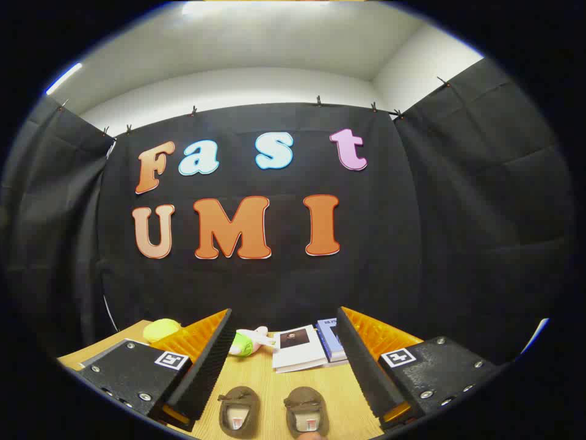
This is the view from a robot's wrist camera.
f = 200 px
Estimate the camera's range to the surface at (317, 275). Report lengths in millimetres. 855 mm
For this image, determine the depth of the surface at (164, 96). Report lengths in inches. 44.8 in
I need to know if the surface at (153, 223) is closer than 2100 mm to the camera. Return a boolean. true
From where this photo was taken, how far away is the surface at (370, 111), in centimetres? 105.8 cm
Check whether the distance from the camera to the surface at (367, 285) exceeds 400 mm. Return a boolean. true
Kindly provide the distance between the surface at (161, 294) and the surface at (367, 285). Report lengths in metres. 1.034 m
